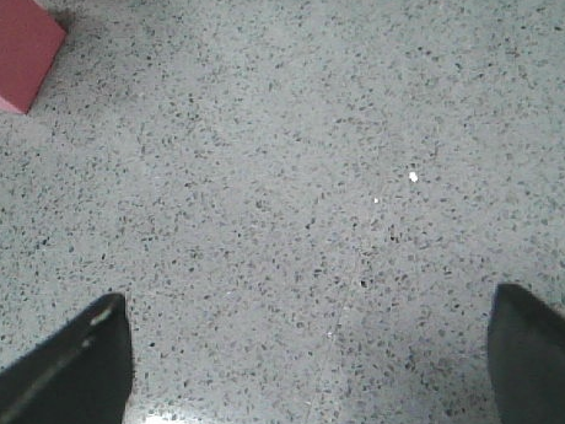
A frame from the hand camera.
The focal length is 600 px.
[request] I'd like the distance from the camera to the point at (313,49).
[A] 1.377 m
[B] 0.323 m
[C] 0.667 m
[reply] [B]
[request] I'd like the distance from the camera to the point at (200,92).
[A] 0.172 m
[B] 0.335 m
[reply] [B]
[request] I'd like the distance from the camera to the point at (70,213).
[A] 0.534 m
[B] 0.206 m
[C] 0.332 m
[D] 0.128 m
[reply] [C]
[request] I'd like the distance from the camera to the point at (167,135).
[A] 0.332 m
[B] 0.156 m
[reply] [A]
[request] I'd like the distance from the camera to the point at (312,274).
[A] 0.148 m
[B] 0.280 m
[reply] [B]
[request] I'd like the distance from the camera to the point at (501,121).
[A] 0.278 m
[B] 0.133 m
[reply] [A]
